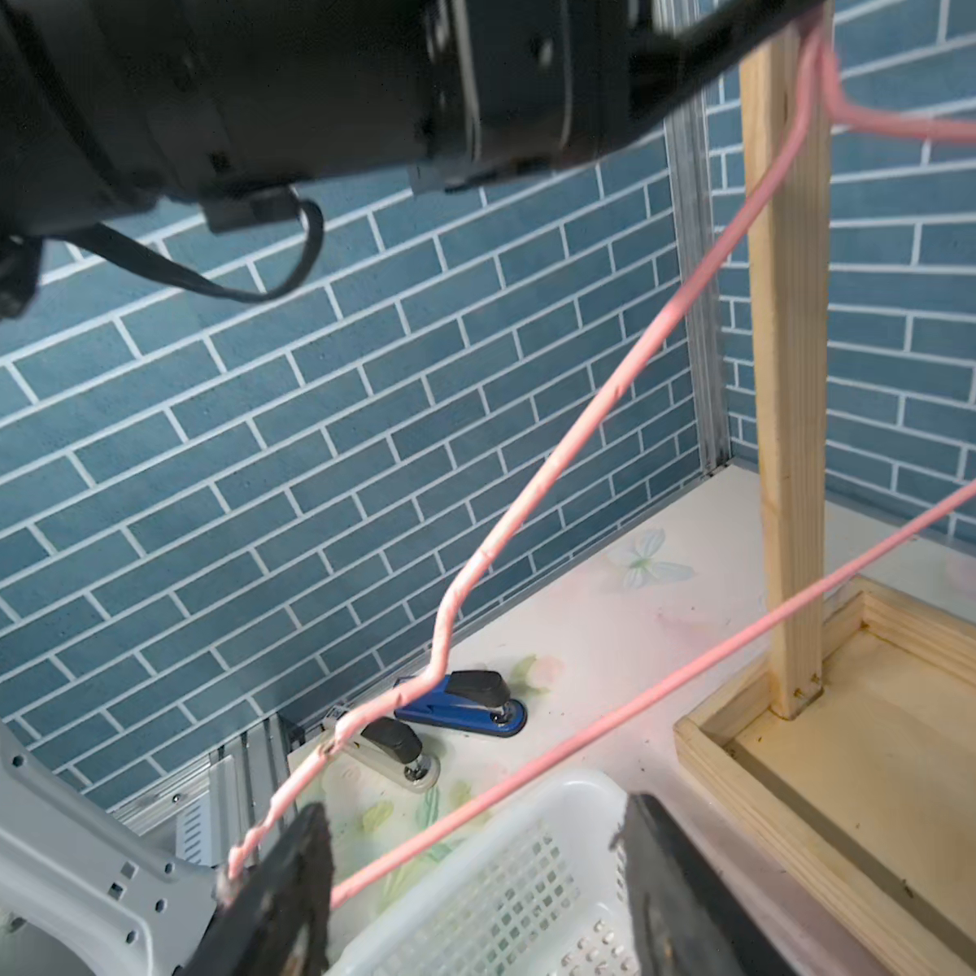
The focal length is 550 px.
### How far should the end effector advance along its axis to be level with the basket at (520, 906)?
17.0 cm in the pointing direction.

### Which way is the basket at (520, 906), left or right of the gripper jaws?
Should be right.

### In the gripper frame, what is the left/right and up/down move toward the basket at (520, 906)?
It's 3.7 cm to the right and 32.6 cm down.

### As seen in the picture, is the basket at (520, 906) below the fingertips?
Yes.

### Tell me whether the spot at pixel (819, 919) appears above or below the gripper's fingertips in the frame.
The spot at pixel (819, 919) appears below the gripper's fingertips in the frame.

